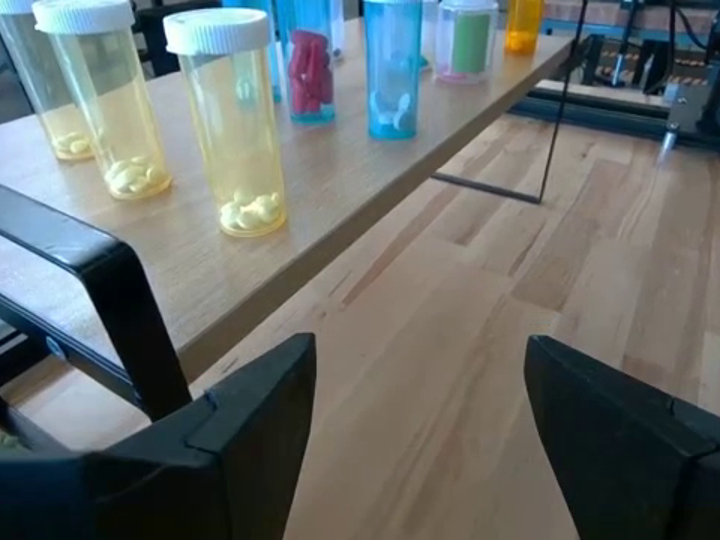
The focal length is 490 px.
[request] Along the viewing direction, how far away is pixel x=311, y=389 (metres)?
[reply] around 0.100 m
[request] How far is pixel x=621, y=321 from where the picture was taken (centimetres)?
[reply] around 32.7 cm
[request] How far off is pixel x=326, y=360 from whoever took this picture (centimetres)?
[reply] around 31.1 cm
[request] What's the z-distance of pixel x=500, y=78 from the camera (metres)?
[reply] around 0.291 m
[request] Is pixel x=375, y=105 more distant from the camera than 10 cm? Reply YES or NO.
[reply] YES
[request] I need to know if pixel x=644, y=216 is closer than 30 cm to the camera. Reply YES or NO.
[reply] NO
